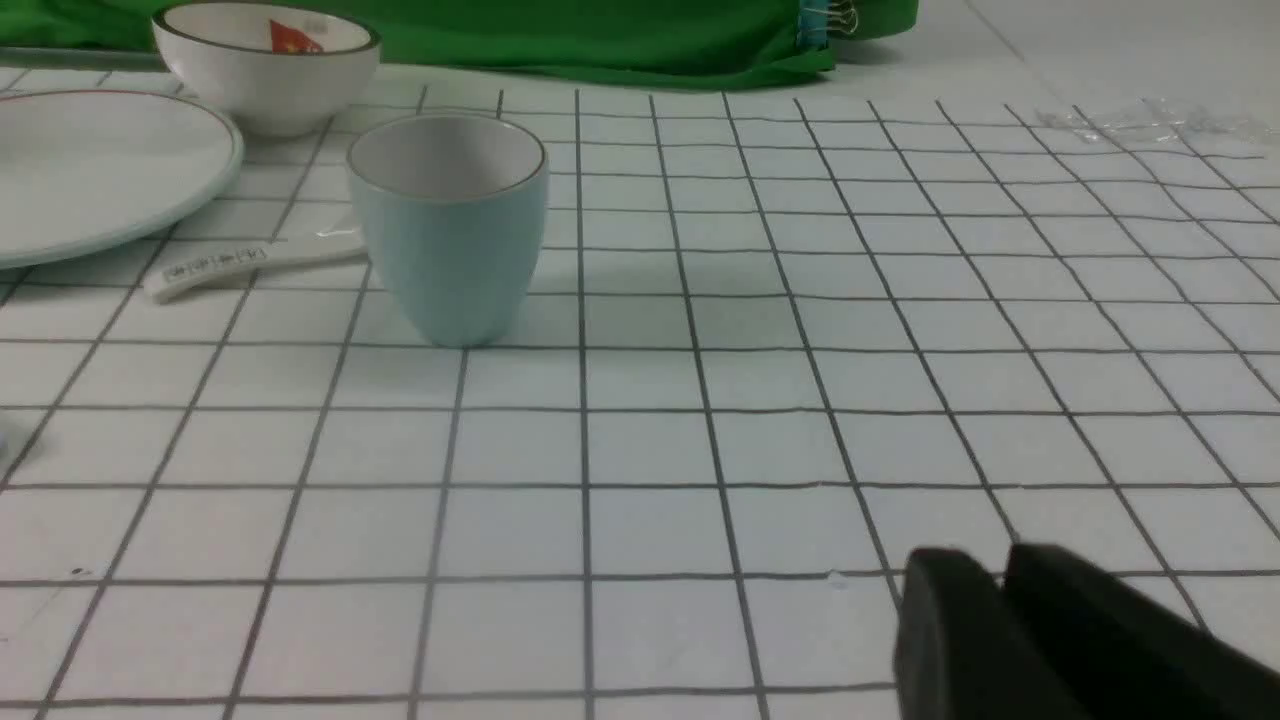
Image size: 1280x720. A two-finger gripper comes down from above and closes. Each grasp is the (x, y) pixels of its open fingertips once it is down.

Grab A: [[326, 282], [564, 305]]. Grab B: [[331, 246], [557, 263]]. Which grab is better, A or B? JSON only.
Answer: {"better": "B", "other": "slips"}

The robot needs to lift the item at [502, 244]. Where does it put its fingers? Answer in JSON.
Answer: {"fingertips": [[331, 230], [572, 218]]}

